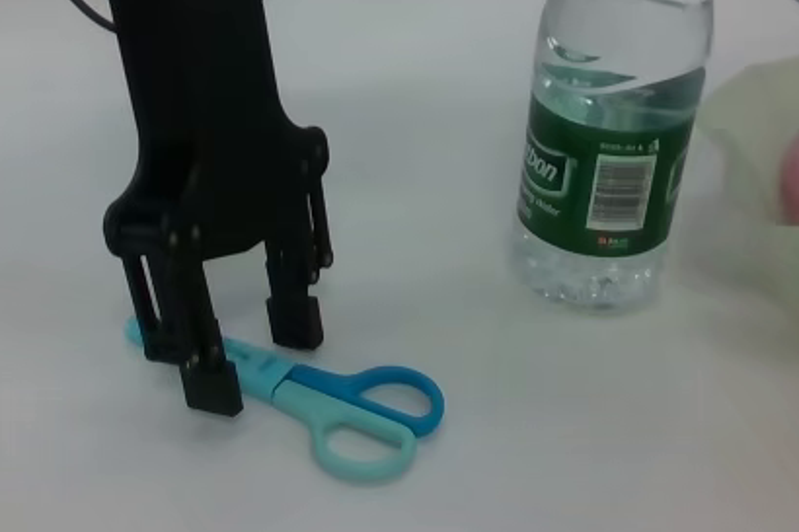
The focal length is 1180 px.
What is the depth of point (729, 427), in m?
0.402
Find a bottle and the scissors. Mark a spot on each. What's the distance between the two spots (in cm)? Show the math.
Bottle: pixel (622, 55), depth: about 39.2 cm
Scissors: pixel (328, 402), depth: about 39.7 cm
Gap in the image plane: about 15.2 cm
Depth gap = 39.7 - 39.2 = 0.5 cm
Total distance = sqrt(gap in the image plane^2 + depth gap^2) = sqrt(15.2^2 + 0.5^2) = 15.2 cm
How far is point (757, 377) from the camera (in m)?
0.425
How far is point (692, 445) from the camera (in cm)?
39.4
